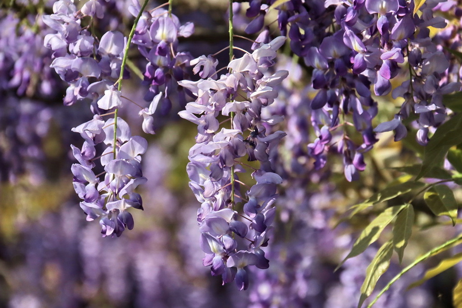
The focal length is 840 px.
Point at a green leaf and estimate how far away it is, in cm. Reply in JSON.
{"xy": [386, 195], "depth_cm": 56.7}
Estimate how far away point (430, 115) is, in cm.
50.5
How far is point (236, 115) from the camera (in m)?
0.47
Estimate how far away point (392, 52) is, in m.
0.48
